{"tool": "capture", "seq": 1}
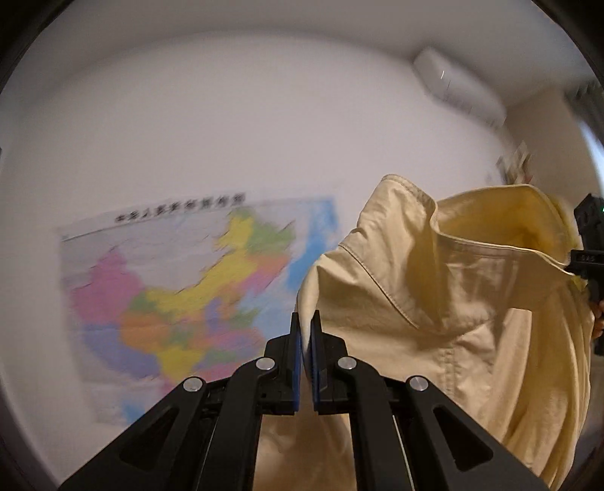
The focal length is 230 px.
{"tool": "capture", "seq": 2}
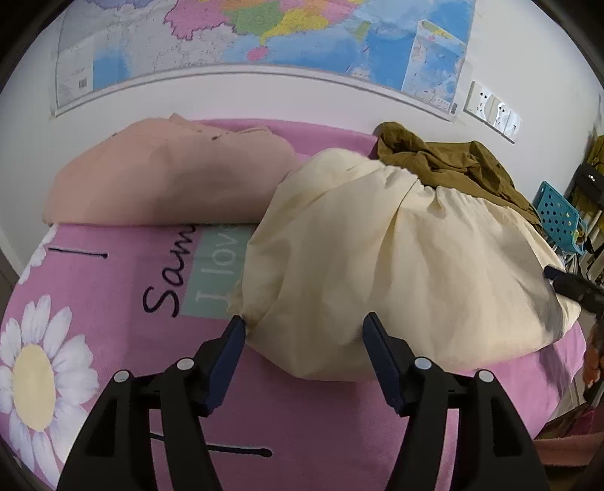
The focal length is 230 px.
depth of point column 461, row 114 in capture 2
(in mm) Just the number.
357
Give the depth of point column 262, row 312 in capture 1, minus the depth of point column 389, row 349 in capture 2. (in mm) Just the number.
448
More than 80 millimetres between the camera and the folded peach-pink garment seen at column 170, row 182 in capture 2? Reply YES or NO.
YES
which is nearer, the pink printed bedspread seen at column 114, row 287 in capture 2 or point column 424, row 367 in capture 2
point column 424, row 367 in capture 2
